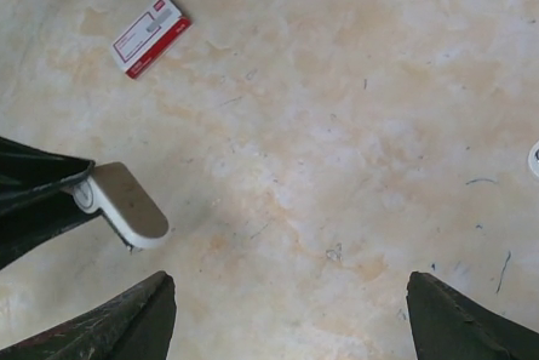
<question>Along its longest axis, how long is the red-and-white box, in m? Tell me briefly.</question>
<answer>Probably 0.067m.</answer>
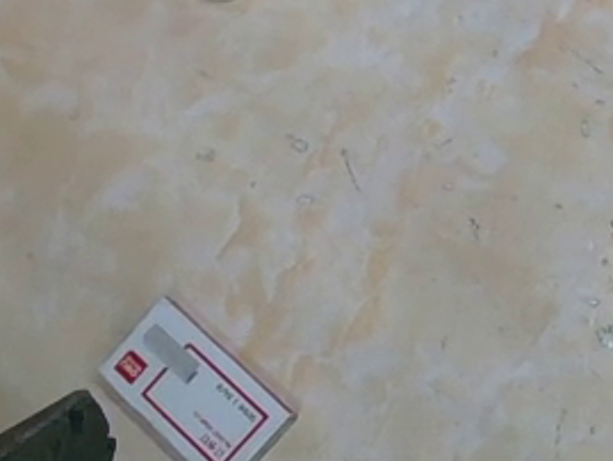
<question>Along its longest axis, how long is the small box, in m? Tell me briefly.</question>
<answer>Probably 0.067m.</answer>
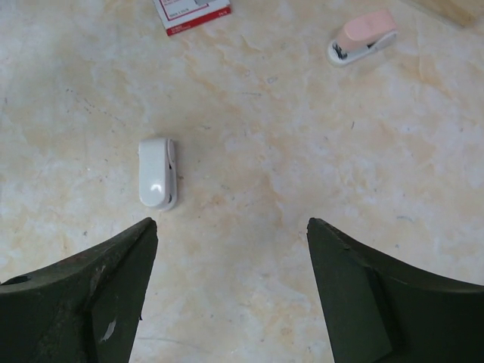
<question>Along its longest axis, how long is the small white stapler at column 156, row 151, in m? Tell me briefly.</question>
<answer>Probably 0.060m.</answer>
